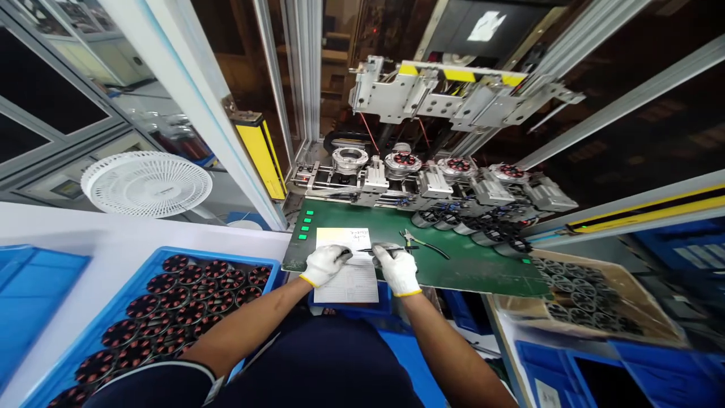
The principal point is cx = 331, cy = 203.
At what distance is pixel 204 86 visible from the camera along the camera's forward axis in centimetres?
19.8

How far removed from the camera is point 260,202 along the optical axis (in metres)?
0.49

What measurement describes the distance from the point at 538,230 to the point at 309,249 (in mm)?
851

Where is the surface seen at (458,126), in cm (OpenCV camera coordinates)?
(41.1, -33.0, 57.5)

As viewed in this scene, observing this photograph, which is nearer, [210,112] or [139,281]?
[210,112]

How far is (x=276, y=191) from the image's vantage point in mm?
432

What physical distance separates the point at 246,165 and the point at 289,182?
314mm

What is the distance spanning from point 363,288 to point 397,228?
24.8 centimetres

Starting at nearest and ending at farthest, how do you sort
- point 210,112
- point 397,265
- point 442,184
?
point 210,112 → point 397,265 → point 442,184

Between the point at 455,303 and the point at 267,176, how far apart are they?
1207 millimetres

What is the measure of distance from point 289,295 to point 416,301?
0.810 feet

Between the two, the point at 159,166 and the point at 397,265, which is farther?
the point at 159,166

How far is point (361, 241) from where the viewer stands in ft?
1.71

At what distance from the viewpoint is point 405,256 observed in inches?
14.31

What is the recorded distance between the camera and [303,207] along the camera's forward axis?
0.59 metres

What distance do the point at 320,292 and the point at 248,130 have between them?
0.48 metres

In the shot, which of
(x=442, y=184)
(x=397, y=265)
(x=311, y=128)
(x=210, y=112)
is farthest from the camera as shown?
(x=311, y=128)

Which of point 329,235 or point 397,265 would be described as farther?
point 329,235

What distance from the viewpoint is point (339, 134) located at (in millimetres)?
949

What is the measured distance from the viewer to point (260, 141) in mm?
279

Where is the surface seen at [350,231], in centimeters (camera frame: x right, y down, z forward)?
(5.5, 11.2, 54.1)

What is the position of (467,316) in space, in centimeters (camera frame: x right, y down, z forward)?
(63.6, 70.5, 83.0)

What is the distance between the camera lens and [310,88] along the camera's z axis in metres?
0.81
